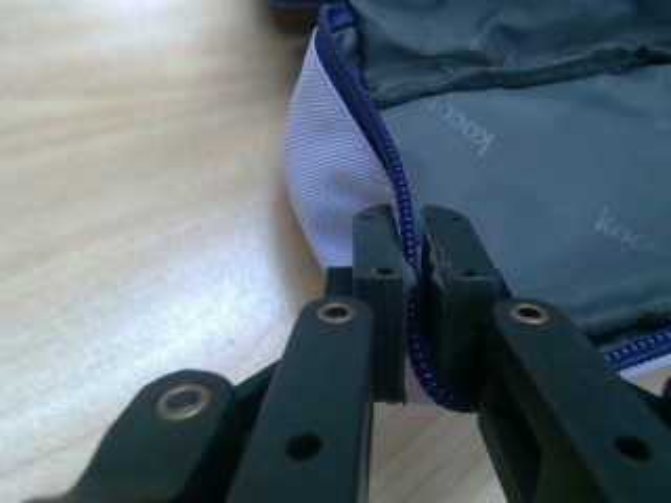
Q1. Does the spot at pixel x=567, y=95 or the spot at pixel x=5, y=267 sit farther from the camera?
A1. The spot at pixel x=567, y=95.

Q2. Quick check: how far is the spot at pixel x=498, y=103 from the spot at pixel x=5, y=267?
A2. 17 centimetres.

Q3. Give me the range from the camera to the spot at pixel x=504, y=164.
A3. 15 centimetres.

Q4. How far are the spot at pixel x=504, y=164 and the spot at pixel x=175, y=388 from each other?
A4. 12 centimetres.

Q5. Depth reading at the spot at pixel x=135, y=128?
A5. 16 centimetres.

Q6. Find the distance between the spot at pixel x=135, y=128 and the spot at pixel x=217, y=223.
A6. 4 centimetres.

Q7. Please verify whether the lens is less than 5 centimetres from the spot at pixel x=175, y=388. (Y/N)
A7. N.

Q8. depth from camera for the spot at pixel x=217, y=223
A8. 15 centimetres.

